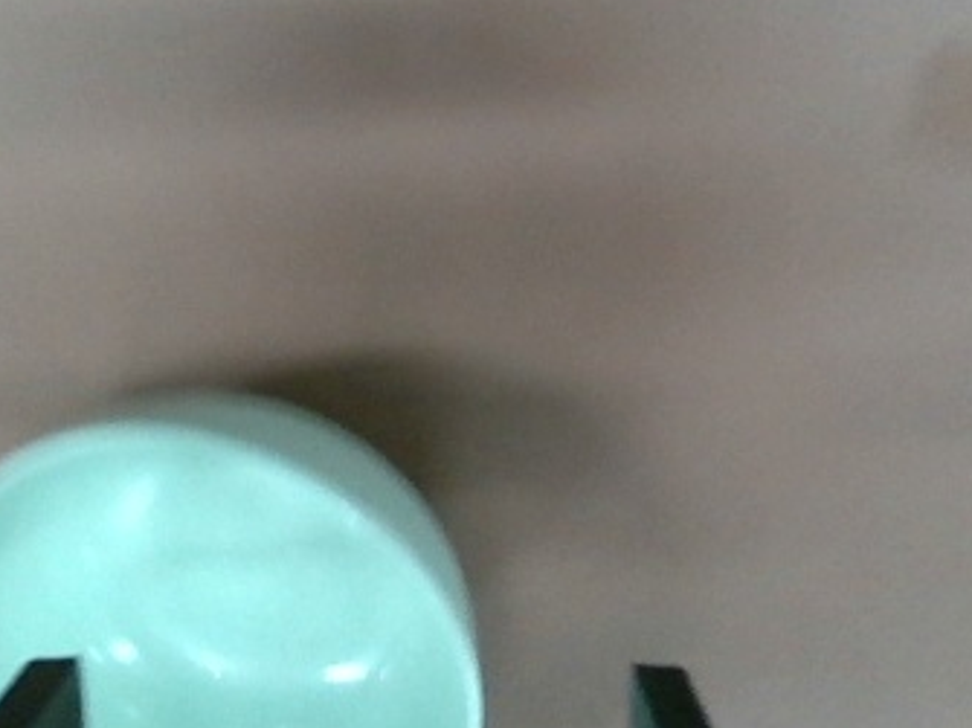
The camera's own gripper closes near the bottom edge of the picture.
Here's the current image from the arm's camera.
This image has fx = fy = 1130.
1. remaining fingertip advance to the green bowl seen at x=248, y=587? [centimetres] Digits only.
12.5
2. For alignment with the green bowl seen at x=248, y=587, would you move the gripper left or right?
left
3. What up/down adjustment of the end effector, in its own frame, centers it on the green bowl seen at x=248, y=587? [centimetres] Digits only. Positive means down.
3.1
